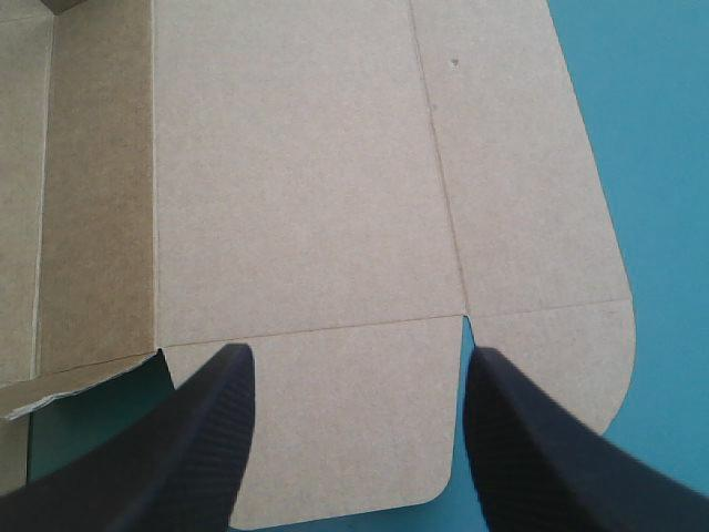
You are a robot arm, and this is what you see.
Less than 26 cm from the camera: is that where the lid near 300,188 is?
No

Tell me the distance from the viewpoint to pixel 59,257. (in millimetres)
I'd estimate 354 mm.

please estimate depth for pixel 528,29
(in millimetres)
I'd say 399 mm.

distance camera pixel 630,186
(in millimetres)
Roughly 357 mm.

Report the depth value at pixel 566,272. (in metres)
About 0.342 m.

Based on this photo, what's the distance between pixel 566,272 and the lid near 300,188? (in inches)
The distance is about 7.0 in.

